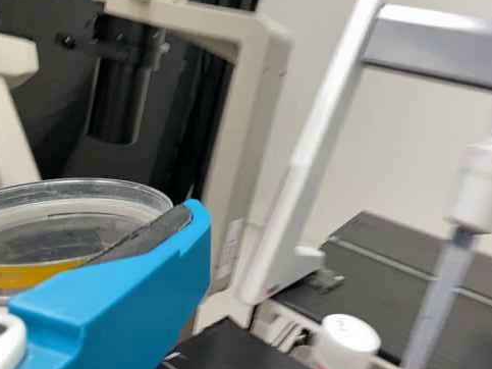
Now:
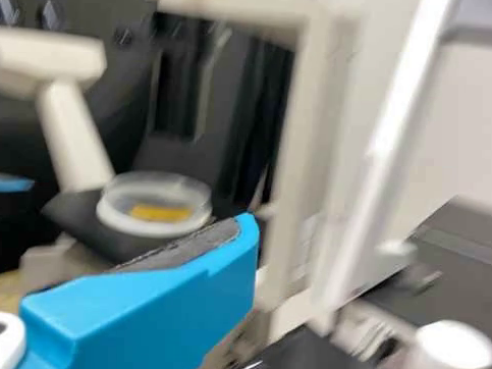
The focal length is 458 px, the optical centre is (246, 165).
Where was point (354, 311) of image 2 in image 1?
[269, 307]
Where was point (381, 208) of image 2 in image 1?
[299, 213]
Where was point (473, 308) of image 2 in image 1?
[371, 307]
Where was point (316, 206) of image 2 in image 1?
[242, 208]
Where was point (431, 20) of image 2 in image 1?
[351, 50]
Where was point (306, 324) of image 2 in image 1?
[228, 317]
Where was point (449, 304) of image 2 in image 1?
[352, 303]
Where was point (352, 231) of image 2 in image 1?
[273, 233]
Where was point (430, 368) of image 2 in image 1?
[334, 353]
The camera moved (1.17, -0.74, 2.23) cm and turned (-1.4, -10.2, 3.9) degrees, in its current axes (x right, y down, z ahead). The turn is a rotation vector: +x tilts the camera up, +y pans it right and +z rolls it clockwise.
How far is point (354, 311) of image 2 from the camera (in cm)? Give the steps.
In image 1: (269, 307)
Lens distortion: small
Corrected for the turn = (269, 307) rotated by (1.4, 10.2, -3.9) degrees = (361, 294)
Parallax in y = 294 - 311 = -17 px
Pixels from centre = 294 - 165 = 129 px
Depth = (focal length × move down - pixels from centre × move ahead) / parallax = (458 × (-0.74) - 129 × 2.23) / (-17) = (-338.92 - 287.67) / (-17) = -626.59 / (-17) = 36.9 cm
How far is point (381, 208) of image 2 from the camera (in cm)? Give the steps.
In image 1: (299, 213)
Lens distortion: small
Corrected for the turn = (299, 213) rotated by (1.4, 10.2, -3.9) degrees = (387, 197)
Parallax in y = 197 - 208 = -11 px
Pixels from centre = 197 - 165 = 32 px
Depth = (focal length × move down - pixels from centre × move ahead) / parallax = (458 × (-0.74) - 32 × 2.23) / (-11) = (-338.92 - 71.36) / (-11) = -410.28 / (-11) = 37.3 cm
